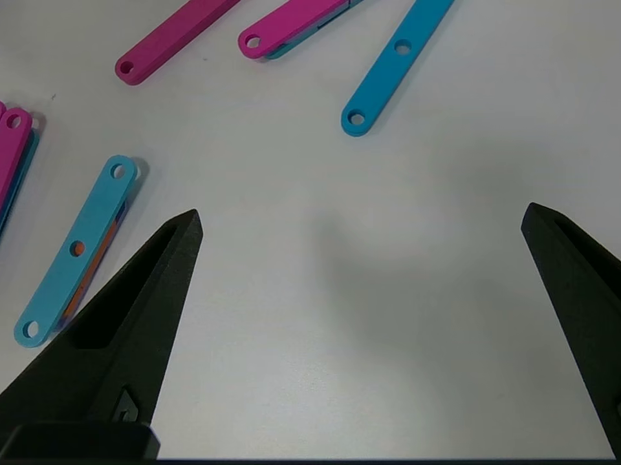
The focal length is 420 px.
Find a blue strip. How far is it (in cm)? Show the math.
Position in the image: (391, 66)
Edge pixels: (381, 54), (407, 71)
Span in the image = sqrt((407 - 381)**2 + (71 - 54)**2) = 31 px
Actual span ~ 1.8 cm
Distance from the camera = focal length * actual span / span in the image = 420 * 1.8 / 31 = 24.4 cm
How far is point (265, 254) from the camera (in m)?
0.235
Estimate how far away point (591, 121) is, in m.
0.228
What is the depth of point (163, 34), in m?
0.262
